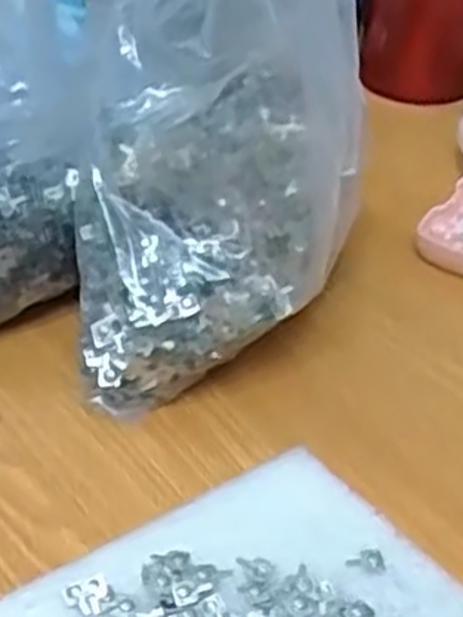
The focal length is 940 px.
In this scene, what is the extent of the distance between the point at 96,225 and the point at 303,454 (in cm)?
13.4

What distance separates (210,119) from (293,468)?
163mm

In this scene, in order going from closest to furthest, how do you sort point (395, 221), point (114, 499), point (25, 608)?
point (25, 608) → point (114, 499) → point (395, 221)

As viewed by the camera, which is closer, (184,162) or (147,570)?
(147,570)

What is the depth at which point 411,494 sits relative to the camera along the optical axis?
1.259 ft

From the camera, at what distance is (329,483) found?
0.372 meters

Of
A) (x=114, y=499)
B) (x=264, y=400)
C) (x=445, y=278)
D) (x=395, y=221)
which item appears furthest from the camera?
(x=395, y=221)

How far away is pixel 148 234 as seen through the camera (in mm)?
407

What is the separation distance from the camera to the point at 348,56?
16.90 inches

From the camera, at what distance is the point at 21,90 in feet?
1.364

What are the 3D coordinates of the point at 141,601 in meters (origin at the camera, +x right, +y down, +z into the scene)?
(-0.032, 0.103, 0.322)

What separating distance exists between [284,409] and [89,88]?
16.5 centimetres

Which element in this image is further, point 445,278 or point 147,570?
point 445,278

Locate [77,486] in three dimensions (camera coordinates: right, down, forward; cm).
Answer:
(-6.3, 7.3, 37.9)

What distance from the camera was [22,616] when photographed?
12.42 inches

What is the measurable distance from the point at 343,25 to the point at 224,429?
183mm

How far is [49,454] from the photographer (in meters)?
0.392

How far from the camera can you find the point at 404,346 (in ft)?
1.479

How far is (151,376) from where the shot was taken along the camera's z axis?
0.405 metres

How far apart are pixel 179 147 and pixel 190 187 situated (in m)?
0.018

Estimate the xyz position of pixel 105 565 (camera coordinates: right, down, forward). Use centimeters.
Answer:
(-4.6, 9.4, 33.3)

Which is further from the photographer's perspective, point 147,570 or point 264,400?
point 264,400

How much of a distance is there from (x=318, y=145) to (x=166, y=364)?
5.00 inches
